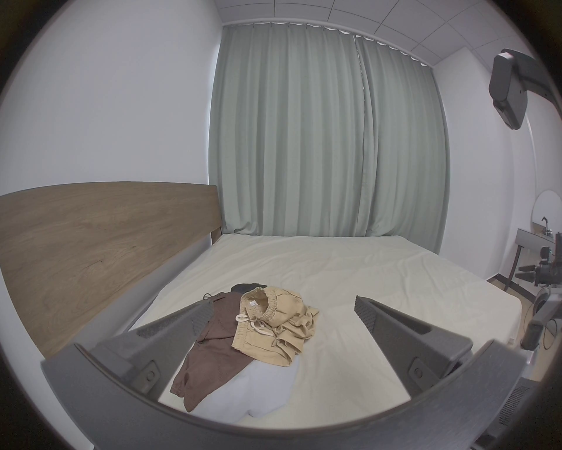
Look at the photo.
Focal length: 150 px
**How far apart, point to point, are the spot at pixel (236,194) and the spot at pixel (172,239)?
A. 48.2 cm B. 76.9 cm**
B

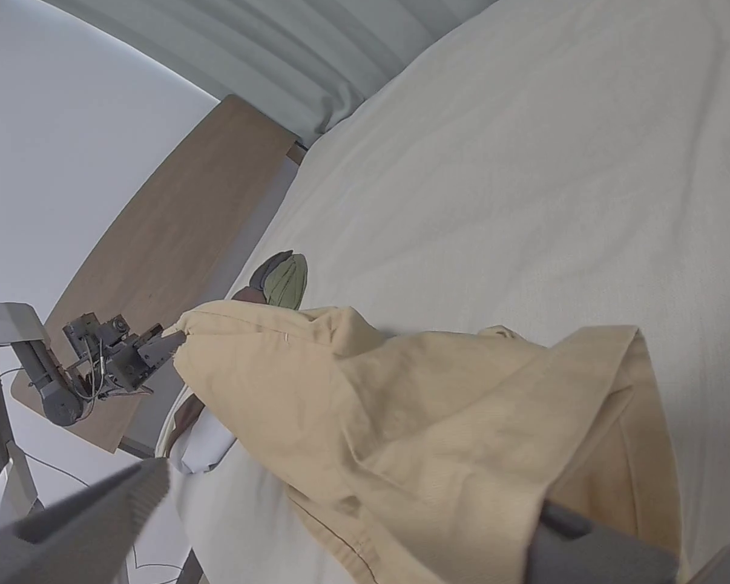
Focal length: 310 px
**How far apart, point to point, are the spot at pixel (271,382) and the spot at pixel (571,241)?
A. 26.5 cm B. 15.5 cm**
A

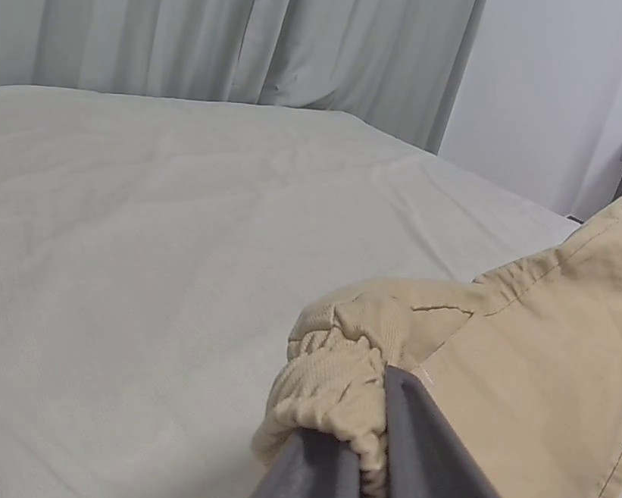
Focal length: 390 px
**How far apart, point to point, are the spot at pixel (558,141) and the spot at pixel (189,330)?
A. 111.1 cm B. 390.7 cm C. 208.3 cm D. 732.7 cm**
C

